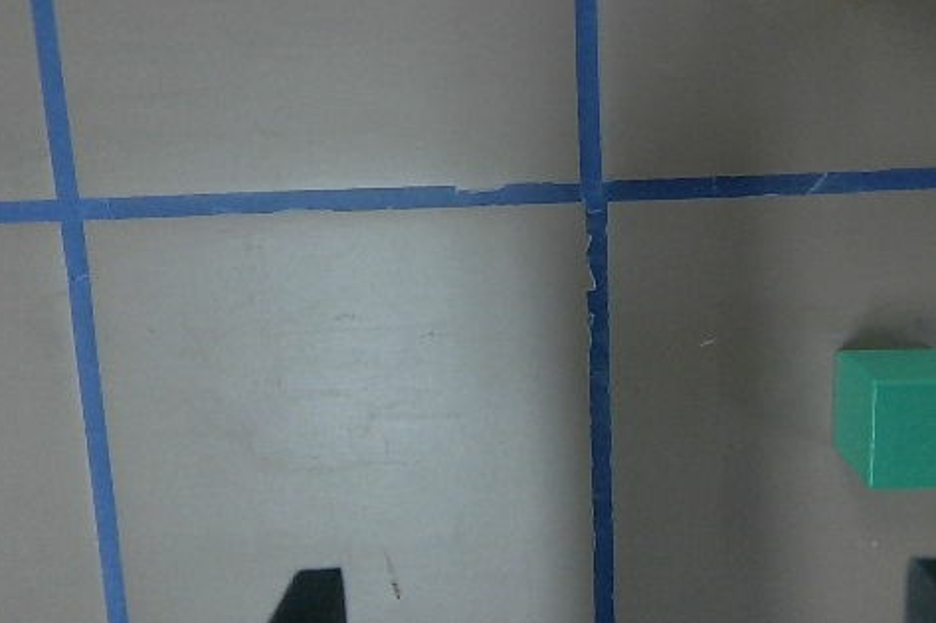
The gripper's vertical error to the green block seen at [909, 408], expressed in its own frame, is 0.033 meters down.
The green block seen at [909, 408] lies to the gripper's right.
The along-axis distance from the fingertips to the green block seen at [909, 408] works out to 0.229 meters.
